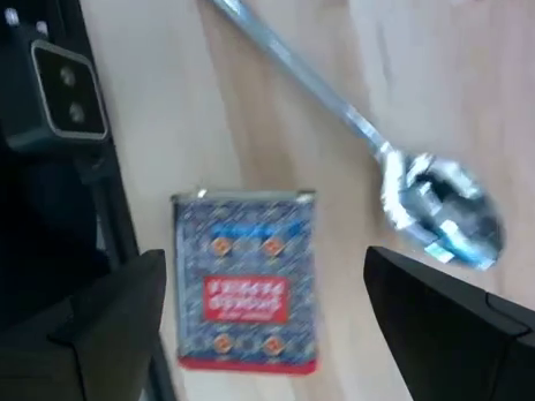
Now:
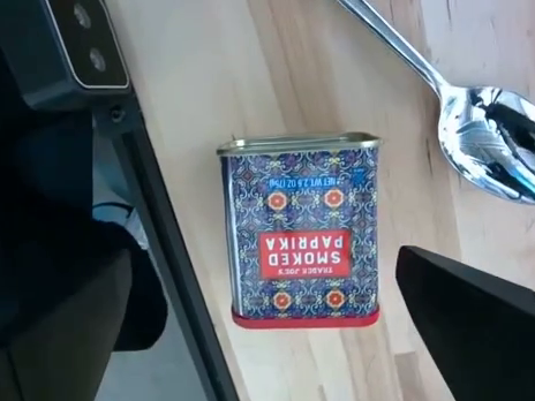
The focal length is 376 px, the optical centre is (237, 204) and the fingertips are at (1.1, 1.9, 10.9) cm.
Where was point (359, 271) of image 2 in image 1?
[296, 319]
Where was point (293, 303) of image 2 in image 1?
[233, 347]
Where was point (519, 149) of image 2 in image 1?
[453, 211]
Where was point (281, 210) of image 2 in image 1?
[225, 255]
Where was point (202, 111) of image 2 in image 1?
[170, 164]
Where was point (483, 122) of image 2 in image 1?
[422, 185]
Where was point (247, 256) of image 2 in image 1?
[191, 297]
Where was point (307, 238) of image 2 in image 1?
[247, 283]
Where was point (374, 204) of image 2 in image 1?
[309, 255]
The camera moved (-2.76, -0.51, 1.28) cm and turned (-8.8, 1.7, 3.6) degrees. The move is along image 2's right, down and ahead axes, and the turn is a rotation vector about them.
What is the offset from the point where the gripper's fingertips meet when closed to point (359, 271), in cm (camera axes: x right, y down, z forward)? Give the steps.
Match in image 1: (296, 319)
Lens distortion: small
Without the rotation = (296, 319) rotated by (8.8, -1.7, -3.6) degrees = (288, 255)
Disparity in x = 288 - 359 = -71 px
Pixels from centre = 288 - 237 = 51 px
Depth = (focal length · move right - pixels from centre · move ahead) / disparity = (376 · (-2.76) - 51 · 1.28) / (-71) = (-1037.76 - 65.28) / (-71) = -1103.04 / (-71) = 15.5 cm
Right of the camera = (x - centre x) · depth / focal length = (359 - 237) · 15.5 / 376 = 5.0 cm
Down from the camera = (y - centre y) · depth / focal length = (271 - 204) · 15.5 / 376 = 2.8 cm
From the fingertips = (right, down, depth) - fingertips = (5.0, 2.8, 15.5) - (1.1, 1.9, 10.9) = (3.9, 0.9, 4.6) cm
Between the fingers? no
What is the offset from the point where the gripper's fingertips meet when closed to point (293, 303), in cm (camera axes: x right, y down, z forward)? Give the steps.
Match in image 1: (233, 347)
Lens distortion: small
Without the rotation = (233, 347) rotated by (8.8, -1.7, -3.6) degrees = (229, 284)
Disparity in x = 229 - 293 = -64 px
Pixels from centre = 229 - 237 = -8 px
Depth = (focal length · move right - pixels from centre · move ahead) / disparity = (376 · (-2.76) - (-8) · 1.28) / (-64) = (-1037.76 - (-10.24)) / (-64) = -1027.52 / (-64) = 16.1 cm
Right of the camera = (x - centre x) · depth / focal length = (293 - 237) · 16.1 / 376 = 2.4 cm
Down from the camera = (y - centre y) · depth / focal length = (303 - 204) · 16.1 / 376 = 4.2 cm
From the fingertips = (right, down, depth) - fingertips = (2.4, 4.2, 16.1) - (1.1, 1.9, 10.9) = (1.3, 2.3, 5.2) cm
Between the fingers? no
